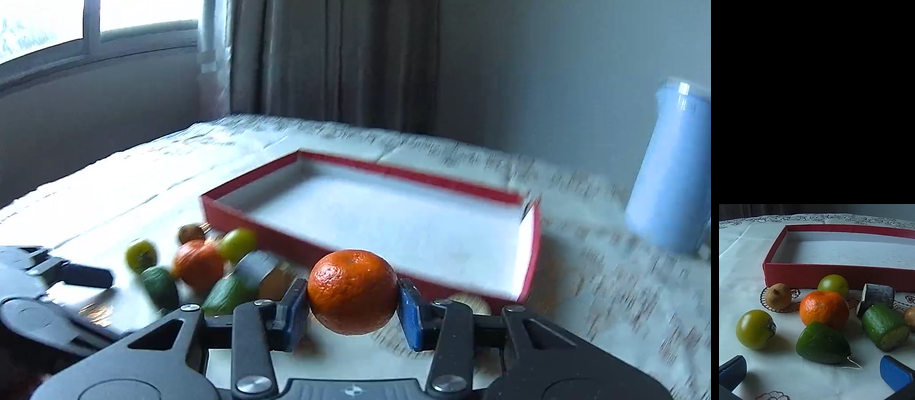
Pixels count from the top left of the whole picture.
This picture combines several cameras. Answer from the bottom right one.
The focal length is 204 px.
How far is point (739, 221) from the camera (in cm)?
57.3
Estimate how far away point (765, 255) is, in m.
0.34
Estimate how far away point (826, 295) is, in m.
0.18
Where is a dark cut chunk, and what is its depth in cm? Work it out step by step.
Location: (875, 297)
Edges: (860, 300), (893, 304)
Span in pixels = sqrt((893 - 860)^2 + (304 - 300)^2) = 33 px
Physical span: about 3.3 cm
Depth = focal length * physical span / span in pixels = 204 * 3.3 / 33 = 20.4 cm
